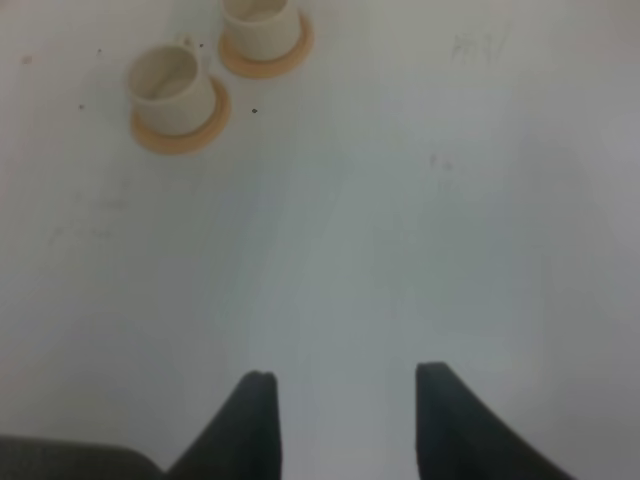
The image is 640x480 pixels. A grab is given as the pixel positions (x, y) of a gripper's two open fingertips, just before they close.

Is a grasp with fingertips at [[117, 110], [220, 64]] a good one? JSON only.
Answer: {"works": true}

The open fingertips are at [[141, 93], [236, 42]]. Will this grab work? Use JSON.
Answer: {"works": false, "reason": "finger_hits_object"}

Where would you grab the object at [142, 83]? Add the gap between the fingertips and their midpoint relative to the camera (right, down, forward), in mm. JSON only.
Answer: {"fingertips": [[123, 122], [221, 68]], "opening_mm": 80, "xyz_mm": [-104, -107, 437]}

